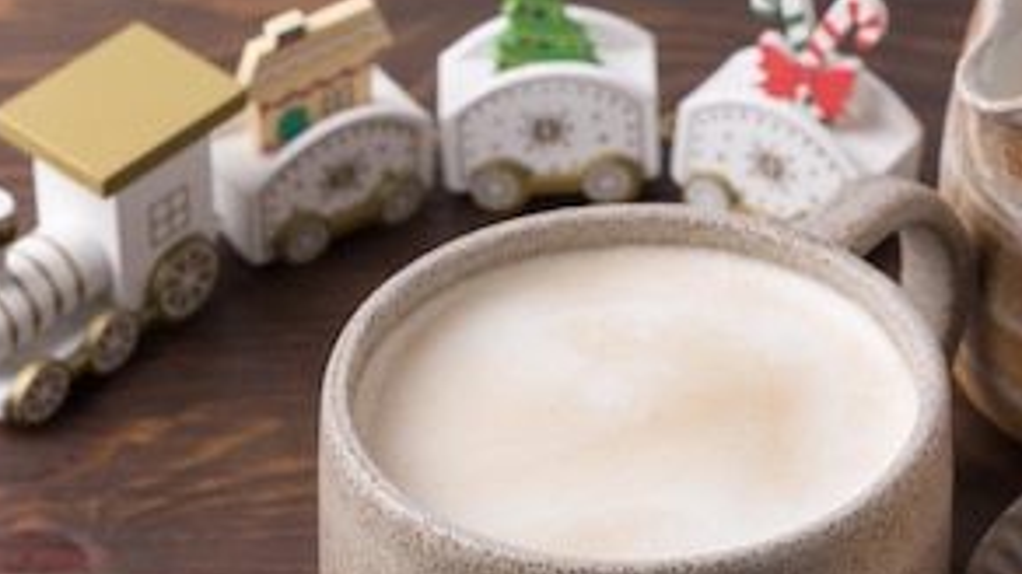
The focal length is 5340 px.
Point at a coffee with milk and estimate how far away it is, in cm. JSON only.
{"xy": [638, 400], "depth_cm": 81.9}
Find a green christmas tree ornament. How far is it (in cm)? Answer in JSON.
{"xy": [537, 12], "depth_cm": 93.7}
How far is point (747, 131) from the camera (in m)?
0.917
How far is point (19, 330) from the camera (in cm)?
90.3
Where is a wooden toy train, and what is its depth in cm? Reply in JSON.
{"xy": [369, 159], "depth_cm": 93.4}
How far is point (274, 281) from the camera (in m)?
0.937
